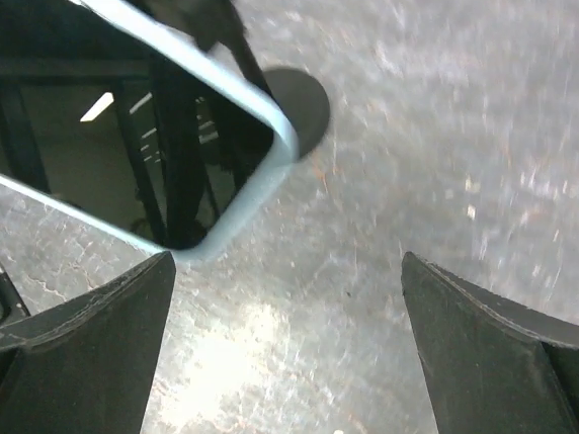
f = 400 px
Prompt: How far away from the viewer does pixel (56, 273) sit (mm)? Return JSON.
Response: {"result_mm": 408}

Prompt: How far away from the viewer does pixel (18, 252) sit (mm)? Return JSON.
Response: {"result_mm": 430}

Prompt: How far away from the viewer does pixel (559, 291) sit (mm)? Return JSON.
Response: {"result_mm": 288}

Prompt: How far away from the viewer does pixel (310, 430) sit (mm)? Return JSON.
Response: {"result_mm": 301}

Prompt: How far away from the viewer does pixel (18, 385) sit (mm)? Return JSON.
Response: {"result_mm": 66}

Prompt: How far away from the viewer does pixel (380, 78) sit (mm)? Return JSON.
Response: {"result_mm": 388}

